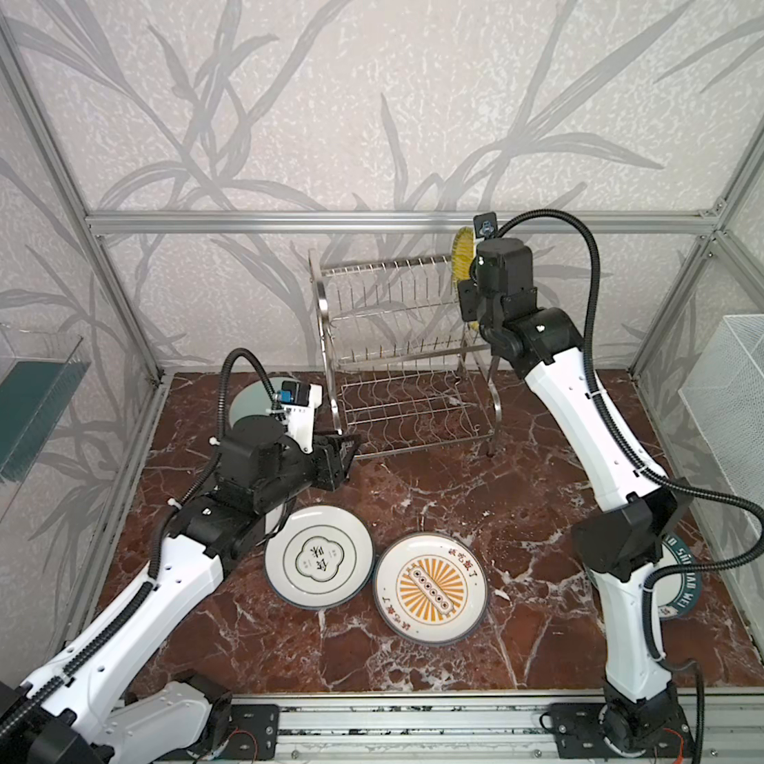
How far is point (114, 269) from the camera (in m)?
1.04
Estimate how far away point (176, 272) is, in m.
1.07
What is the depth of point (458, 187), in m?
0.94
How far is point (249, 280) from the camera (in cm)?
109.2
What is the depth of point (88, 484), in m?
1.01
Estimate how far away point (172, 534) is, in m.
0.53
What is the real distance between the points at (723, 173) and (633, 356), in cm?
44.7
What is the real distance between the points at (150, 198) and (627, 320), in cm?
105.5
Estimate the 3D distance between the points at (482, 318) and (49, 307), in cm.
75.5
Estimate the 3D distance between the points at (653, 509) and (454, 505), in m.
0.46
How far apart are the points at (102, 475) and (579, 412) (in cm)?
95.2
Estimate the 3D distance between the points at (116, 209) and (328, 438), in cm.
66.4
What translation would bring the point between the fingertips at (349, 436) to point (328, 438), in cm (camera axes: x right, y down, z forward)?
-2.4, -0.2, -8.1
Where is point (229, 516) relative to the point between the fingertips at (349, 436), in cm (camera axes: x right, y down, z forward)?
-12.2, 7.8, -20.0
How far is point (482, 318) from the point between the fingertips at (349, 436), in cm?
25.6
